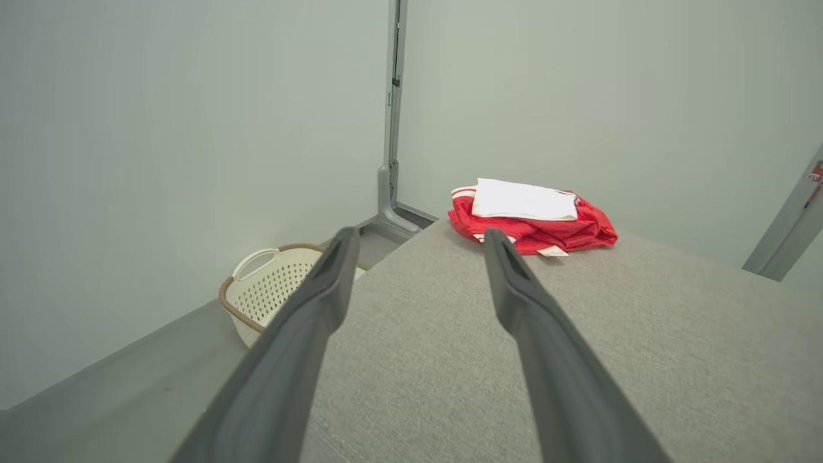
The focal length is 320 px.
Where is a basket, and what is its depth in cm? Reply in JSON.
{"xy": [255, 291], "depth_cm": 68.5}
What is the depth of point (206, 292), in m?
0.626
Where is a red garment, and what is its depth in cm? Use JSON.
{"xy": [584, 233], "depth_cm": 40.6}
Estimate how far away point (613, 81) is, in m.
0.675
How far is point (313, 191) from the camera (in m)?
0.778
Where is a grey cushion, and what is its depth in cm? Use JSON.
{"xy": [704, 338], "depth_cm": 29.1}
